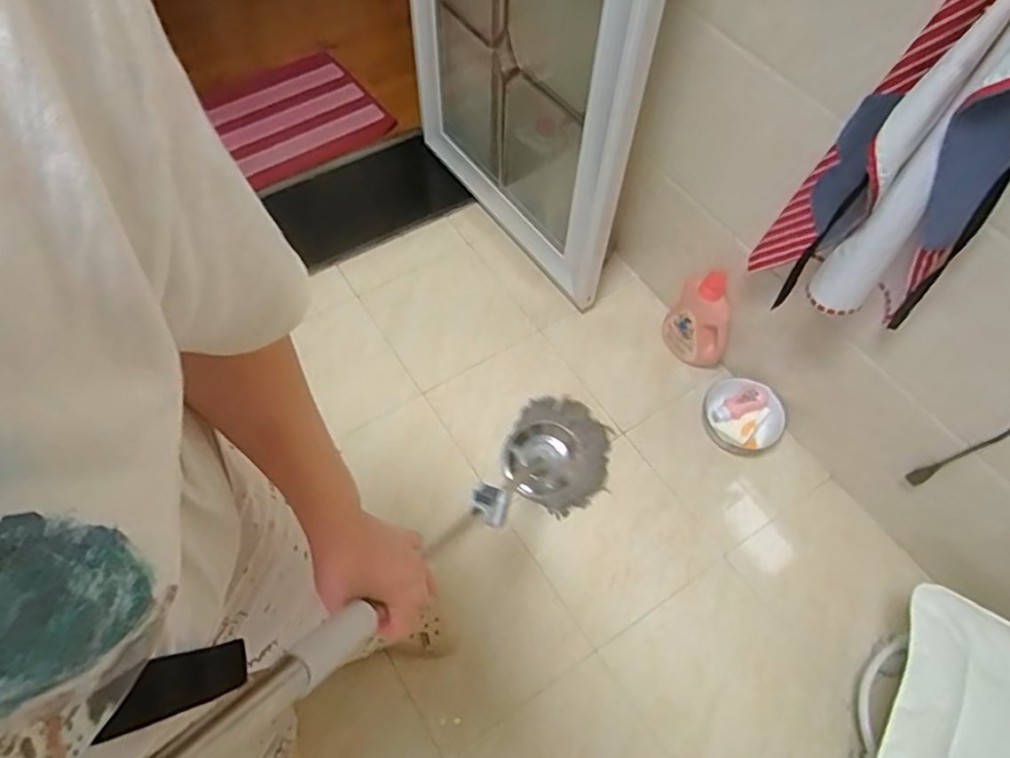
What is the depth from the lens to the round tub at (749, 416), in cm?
135.0
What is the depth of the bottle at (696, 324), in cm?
138.2
